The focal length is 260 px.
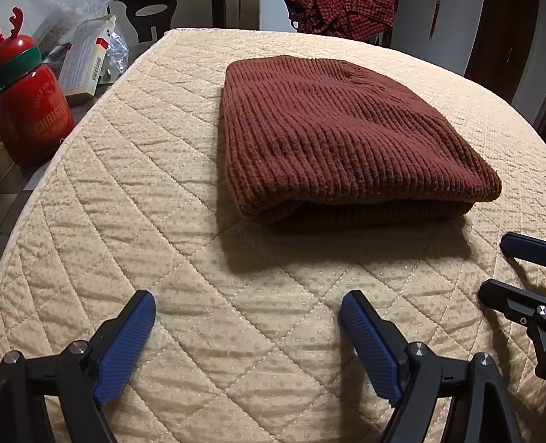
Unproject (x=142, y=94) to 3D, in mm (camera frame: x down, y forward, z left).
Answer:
(-125, 215, 125)

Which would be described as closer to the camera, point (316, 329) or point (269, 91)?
point (316, 329)

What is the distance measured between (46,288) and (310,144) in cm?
14.3

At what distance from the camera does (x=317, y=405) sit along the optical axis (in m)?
0.08

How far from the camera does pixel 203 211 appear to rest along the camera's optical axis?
0.13 m

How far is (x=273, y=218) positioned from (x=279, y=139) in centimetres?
3.5

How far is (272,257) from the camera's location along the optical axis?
4.62 inches

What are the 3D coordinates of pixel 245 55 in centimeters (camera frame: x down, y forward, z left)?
(-21.4, 29.3, 3.0)

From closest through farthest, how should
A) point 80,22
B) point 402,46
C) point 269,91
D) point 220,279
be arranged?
point 220,279 < point 269,91 < point 80,22 < point 402,46

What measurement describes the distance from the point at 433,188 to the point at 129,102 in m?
0.25

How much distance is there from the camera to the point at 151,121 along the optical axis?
183mm

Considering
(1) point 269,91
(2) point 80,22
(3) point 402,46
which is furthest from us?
(3) point 402,46

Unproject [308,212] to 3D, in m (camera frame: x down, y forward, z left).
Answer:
(-0.004, 0.122, -0.016)

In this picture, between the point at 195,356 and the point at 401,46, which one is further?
the point at 401,46

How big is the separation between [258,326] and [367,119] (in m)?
0.13

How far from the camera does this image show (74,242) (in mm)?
110

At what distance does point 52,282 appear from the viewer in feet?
0.31

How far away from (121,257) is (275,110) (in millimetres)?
105

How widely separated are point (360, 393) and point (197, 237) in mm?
99

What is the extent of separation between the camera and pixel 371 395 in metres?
0.08

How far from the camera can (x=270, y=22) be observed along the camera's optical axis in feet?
3.96

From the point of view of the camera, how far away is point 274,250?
0.392 ft

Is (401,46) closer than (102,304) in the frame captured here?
No
